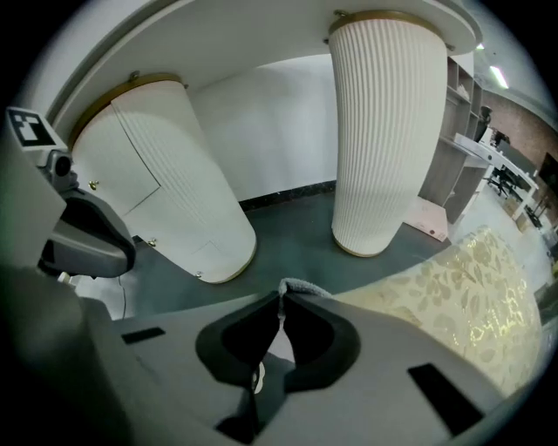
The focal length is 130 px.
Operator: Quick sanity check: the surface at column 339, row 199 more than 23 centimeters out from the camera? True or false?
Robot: True.
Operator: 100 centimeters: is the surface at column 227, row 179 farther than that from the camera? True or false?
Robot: False.
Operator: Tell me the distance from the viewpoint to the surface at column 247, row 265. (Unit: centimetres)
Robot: 61.7 centimeters or so.
